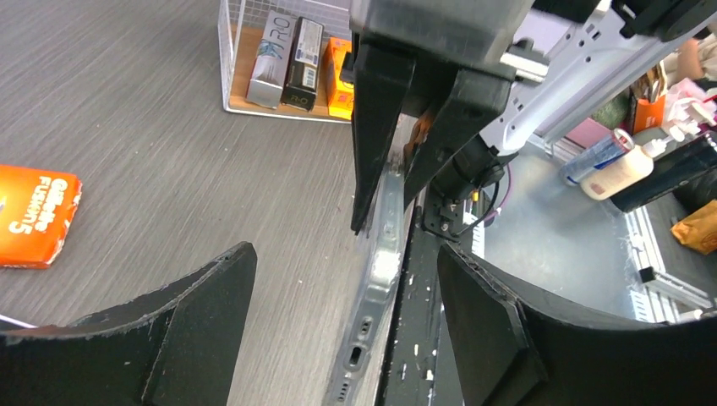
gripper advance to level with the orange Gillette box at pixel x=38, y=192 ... 16.6 centimeters
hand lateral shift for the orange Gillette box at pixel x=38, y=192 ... left 32.3 centimeters
